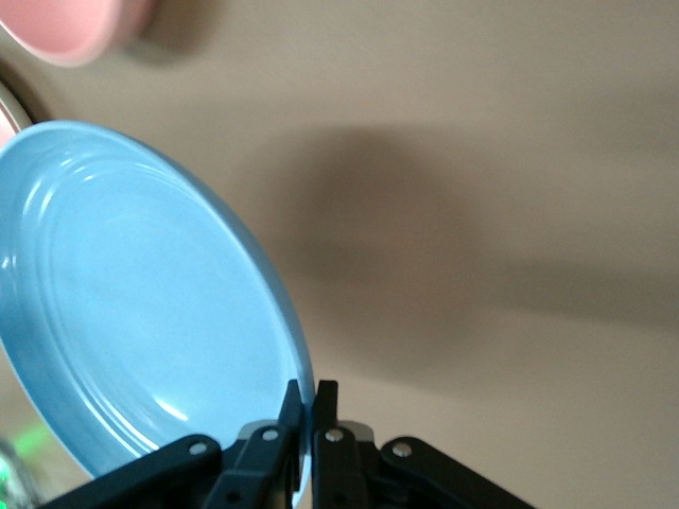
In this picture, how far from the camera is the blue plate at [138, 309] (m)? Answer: 0.212 m
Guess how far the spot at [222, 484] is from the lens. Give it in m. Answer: 0.091 m
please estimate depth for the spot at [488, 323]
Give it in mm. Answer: 286 mm
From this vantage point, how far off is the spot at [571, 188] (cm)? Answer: 23.1 cm
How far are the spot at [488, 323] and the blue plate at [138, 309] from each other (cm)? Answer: 22.1 cm
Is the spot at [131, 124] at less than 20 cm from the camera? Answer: No
